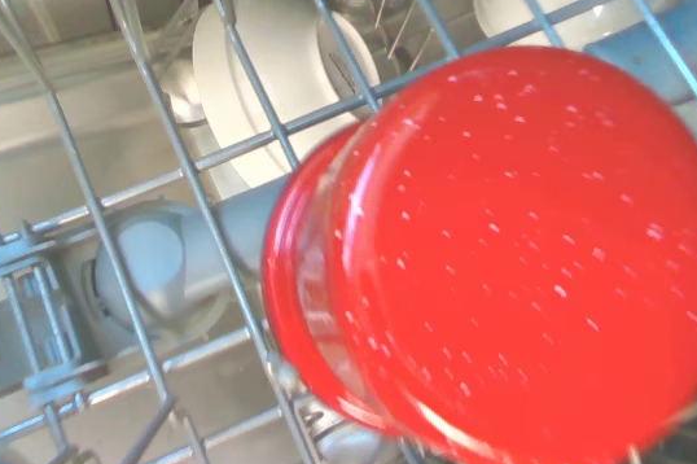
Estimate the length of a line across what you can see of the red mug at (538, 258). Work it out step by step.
True span ≈ 8.0 cm
Edges: (399, 435), (663, 102)
Span in the image = √((663 - 399)² + (435 - 102)²) = 425 px
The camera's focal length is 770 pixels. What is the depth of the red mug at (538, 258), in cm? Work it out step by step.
Depth = focal length × true span / span in the image = 770 × 8.0 / 425 = 14.5 cm
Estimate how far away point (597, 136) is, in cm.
14.4
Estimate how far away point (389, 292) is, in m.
0.137
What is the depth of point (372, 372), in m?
0.140
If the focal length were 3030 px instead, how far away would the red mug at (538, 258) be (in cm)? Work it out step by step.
Depth = focal length × true span / span in the image = 3030 × 8.0 / 425 = 57.0 cm
